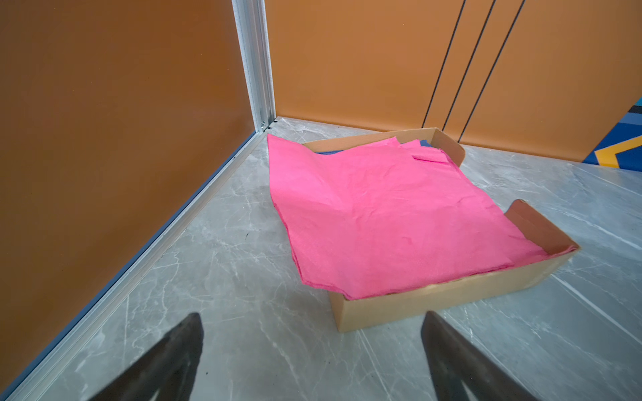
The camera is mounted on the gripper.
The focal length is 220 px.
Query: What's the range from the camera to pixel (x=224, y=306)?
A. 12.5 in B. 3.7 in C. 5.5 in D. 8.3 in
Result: D
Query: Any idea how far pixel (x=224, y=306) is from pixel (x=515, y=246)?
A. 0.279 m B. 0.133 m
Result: A
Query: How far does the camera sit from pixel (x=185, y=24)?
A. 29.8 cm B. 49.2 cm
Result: A
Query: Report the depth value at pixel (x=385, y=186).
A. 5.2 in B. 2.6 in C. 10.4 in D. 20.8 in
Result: C
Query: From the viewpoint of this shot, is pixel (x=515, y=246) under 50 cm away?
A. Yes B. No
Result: A
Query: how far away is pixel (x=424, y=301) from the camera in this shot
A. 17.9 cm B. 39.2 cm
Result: A
